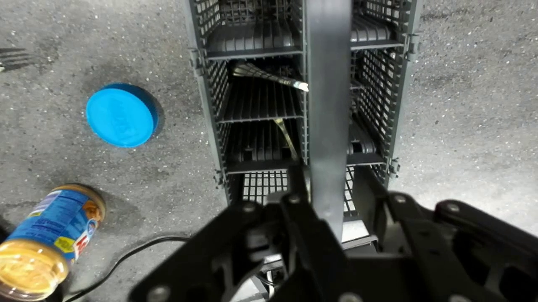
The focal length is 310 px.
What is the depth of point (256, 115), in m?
0.241
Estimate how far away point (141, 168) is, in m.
0.394
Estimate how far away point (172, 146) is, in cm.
37.7
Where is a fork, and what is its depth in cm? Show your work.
Pixel: (15, 59)
Endpoints: (16, 48), (16, 68)
Span in pixels = 68 − 48 = 20 px
True span ≈ 2.2 cm
Depth = focal length × true span / span in pixels = 310 × 2.2 / 20 = 34.1 cm
